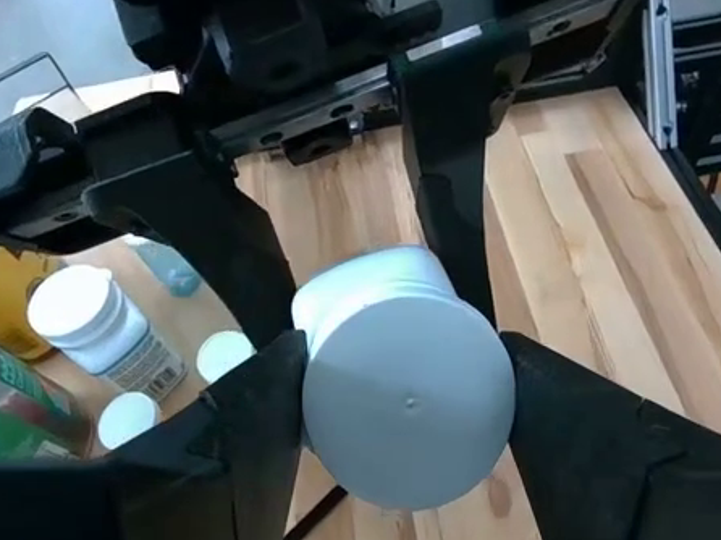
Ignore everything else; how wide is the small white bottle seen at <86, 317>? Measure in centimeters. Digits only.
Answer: 3.7
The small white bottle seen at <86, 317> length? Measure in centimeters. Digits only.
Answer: 8.6
